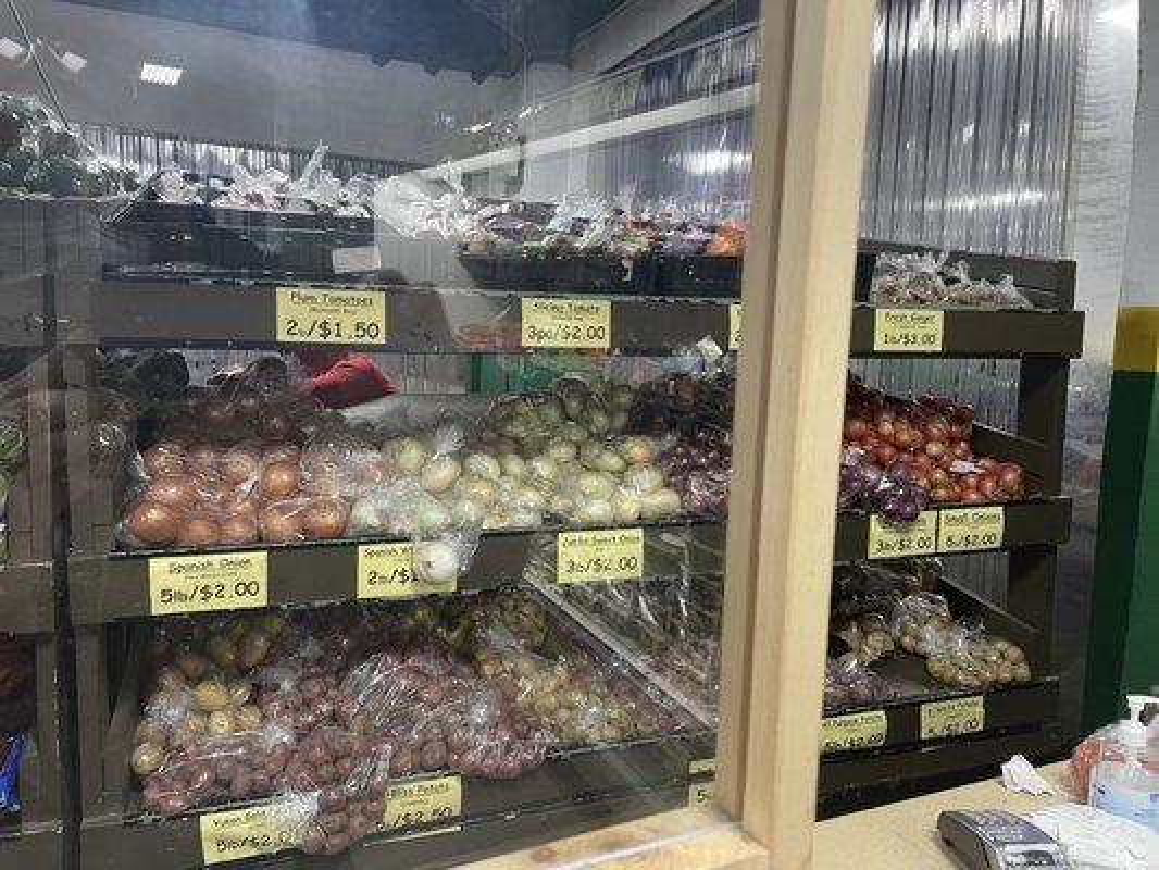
Prompt: Determine whether the produce display shelf at (403, 318) is positioned at a distance of less than 5 feet from the camera. True or false?
Response: false

Prompt: depth from camera for the price label holder at (207, 583)
Response: 7.3 feet

Prompt: What is the true 3D distance from the price label holder at (207, 583) to the produce display shelf at (403, 318)?
Response: 1.9 feet

Prompt: How far off is the point at (201, 251) from the point at (818, 486)?
Response: 4.3 feet

Prompt: How far apart, point to point, are the point at (612, 336) and the point at (644, 533)?
Response: 1.3 feet

